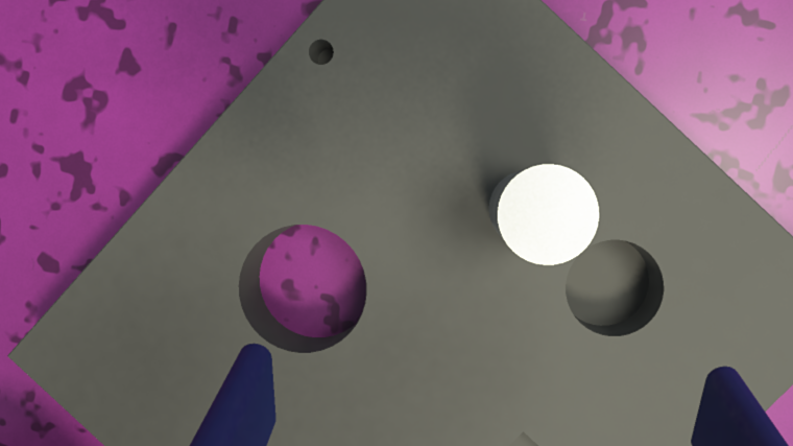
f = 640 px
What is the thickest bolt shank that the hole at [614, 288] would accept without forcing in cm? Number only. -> 3.1
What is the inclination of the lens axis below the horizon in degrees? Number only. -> 84
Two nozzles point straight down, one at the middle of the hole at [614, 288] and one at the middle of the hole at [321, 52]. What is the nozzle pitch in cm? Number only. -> 12.0
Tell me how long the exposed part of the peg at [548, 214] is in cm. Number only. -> 4.7
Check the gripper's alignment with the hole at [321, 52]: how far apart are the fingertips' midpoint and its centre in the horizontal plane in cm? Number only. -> 9.5
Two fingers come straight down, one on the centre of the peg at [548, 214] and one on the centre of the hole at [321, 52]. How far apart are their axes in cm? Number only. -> 8.2
